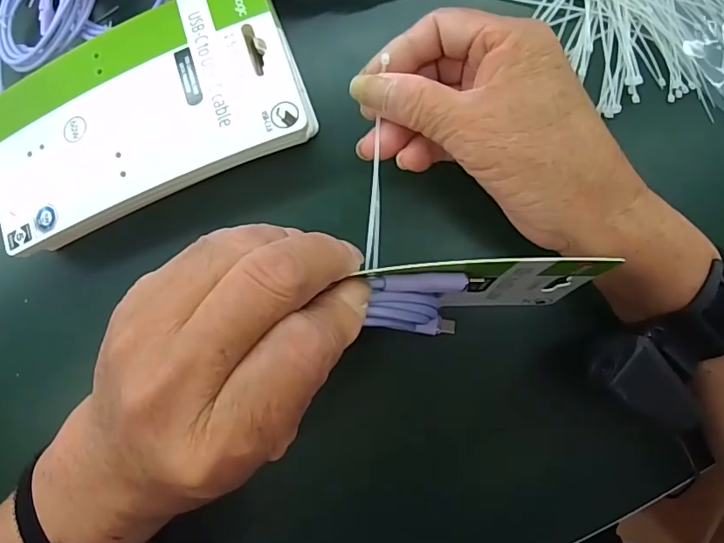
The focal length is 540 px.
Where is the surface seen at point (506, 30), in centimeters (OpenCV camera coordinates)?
(6.1, -10.4, 20.8)

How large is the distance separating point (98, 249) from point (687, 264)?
0.310 m

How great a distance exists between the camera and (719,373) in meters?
0.216

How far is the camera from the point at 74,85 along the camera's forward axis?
251mm

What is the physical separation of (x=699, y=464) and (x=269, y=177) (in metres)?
0.308

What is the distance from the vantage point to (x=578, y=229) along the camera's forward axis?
20.5 centimetres

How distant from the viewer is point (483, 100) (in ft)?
0.689

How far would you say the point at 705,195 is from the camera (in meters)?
0.282

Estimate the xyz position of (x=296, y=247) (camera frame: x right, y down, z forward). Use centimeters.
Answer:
(-1.9, -0.7, 15.8)

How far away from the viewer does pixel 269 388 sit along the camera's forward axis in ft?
0.471

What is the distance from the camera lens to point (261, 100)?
0.249 meters

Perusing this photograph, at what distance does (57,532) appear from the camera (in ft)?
0.605

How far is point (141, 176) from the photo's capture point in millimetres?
250

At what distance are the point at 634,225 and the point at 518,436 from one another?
5.61 inches

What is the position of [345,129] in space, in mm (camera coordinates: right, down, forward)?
(-9, -78, 287)
